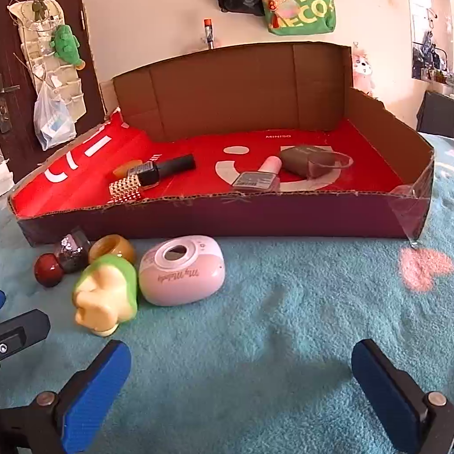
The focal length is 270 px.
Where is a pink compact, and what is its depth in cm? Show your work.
Pixel: (182, 270)
Edge pixels: (138, 278), (223, 262)
Apparent size = sqrt((223 - 138)**2 + (278 - 262)**2) = 86 px
True size ~ 4.8 cm
Depth = focal length * true size / apparent size = 270 * 4.8 / 86 = 15.1 cm
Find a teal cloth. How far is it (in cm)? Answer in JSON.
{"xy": [240, 420], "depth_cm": 9.9}
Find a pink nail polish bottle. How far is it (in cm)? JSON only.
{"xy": [262, 181], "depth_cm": 20.0}
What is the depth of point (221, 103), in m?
0.339
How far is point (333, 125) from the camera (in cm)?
33.6
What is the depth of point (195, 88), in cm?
32.6
